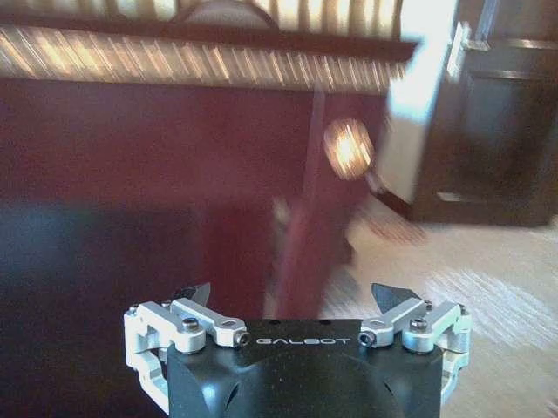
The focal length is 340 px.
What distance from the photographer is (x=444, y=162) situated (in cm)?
178.6

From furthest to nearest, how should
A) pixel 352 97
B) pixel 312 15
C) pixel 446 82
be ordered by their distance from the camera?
pixel 312 15
pixel 446 82
pixel 352 97

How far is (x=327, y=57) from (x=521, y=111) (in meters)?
1.867

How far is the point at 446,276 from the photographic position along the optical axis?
1439 millimetres

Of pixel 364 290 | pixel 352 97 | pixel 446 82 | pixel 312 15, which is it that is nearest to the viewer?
pixel 352 97

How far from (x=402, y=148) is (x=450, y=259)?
729 mm

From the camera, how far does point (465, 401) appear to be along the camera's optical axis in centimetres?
89.0

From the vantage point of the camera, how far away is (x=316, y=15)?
2.255m

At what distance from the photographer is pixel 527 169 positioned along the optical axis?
1.804 metres

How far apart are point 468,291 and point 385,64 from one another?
1.332m

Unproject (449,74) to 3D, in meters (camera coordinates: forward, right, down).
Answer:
(1.616, 0.830, -0.653)

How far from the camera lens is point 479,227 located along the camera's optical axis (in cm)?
191.8

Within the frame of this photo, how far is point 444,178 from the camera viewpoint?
181.8 centimetres

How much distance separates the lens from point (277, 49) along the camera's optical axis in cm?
26.7

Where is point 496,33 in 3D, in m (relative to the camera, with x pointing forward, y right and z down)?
(1.543, 1.007, -0.811)

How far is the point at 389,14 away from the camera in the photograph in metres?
2.343

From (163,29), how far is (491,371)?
1186 millimetres

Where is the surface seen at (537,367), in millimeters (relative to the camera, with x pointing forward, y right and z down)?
(1012, 783, 468)

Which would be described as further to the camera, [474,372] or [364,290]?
[364,290]

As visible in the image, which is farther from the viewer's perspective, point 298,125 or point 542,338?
point 542,338

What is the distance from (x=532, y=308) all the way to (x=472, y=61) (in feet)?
3.671

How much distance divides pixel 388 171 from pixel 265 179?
194.7cm

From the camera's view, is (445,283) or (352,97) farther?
(445,283)
